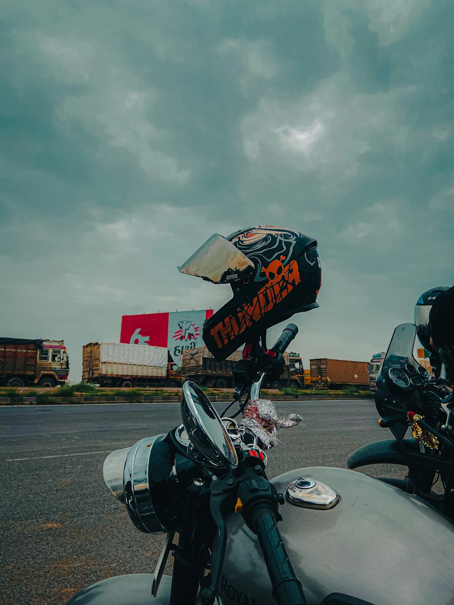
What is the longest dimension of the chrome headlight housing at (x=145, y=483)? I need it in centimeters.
17.7cm
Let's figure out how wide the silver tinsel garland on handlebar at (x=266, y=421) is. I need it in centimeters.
12.1cm
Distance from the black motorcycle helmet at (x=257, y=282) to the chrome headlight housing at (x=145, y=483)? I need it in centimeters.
55.2cm
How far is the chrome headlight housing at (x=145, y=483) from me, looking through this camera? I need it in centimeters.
97.8cm
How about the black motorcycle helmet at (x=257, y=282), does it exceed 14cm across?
yes
